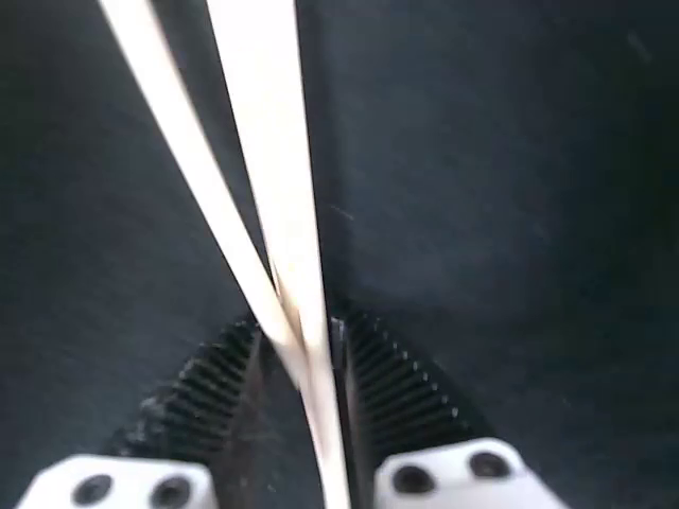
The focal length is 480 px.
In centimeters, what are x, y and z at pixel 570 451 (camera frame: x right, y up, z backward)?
(6.1, -5.5, -13.4)

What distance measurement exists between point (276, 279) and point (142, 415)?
0.125ft

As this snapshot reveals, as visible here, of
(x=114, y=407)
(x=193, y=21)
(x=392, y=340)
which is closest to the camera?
(x=193, y=21)

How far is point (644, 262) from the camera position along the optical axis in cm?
10.7

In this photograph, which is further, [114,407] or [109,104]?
[114,407]

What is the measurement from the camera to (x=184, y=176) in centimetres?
10.0

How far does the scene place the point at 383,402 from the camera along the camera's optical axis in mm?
95

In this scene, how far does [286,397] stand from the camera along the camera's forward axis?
12.6 centimetres

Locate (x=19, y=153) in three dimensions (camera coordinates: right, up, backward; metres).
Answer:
(-0.069, 0.021, -0.099)

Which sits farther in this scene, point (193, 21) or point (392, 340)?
point (392, 340)

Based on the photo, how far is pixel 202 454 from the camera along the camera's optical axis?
0.274 feet

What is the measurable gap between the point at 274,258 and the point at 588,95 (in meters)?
0.071

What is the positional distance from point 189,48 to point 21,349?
0.294 ft

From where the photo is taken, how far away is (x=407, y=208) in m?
0.103

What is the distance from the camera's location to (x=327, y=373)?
120 mm

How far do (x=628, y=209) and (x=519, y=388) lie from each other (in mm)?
52

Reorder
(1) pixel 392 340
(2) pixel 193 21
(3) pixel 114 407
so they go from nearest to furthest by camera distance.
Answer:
1. (2) pixel 193 21
2. (1) pixel 392 340
3. (3) pixel 114 407

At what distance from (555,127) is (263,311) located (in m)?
0.073

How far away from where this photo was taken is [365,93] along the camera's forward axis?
9.2 centimetres

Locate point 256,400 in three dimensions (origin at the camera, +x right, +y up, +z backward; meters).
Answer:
(-0.020, -0.031, -0.102)

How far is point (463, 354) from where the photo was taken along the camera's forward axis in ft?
0.394

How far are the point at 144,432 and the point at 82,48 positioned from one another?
0.236 feet
